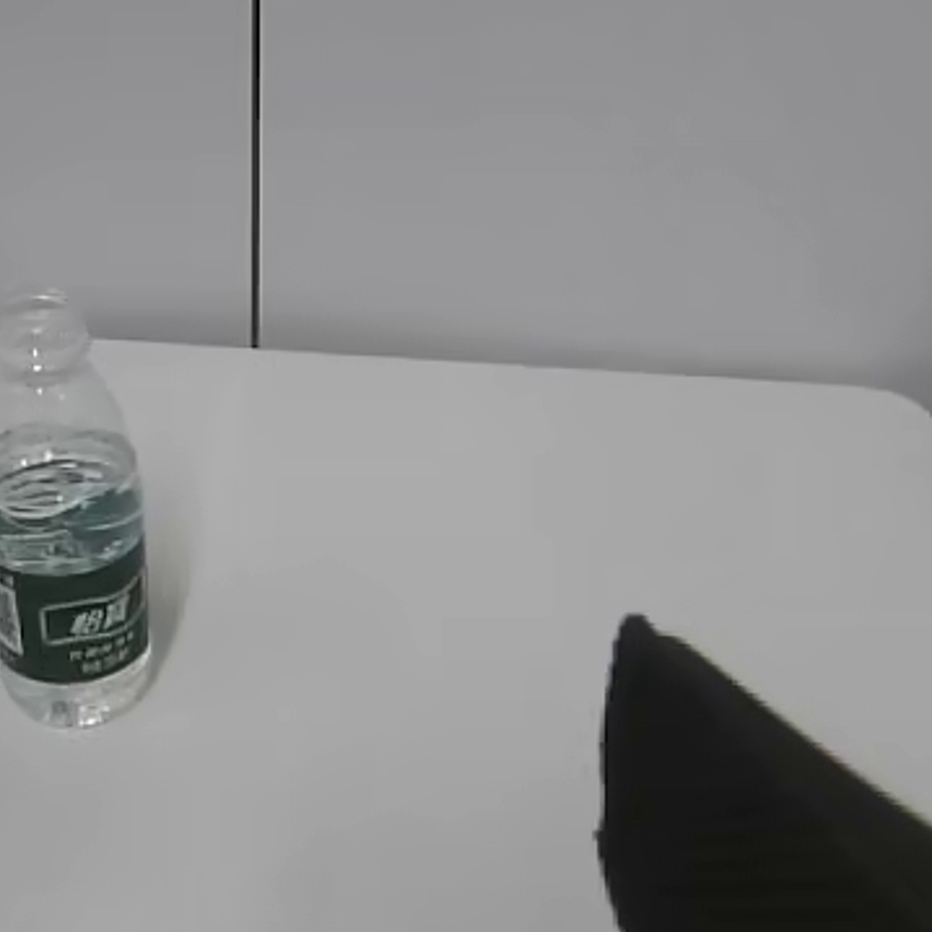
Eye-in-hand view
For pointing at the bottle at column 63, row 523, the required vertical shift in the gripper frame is down.
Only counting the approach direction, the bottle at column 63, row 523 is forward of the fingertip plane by 30 centimetres.
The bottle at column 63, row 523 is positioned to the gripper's left.
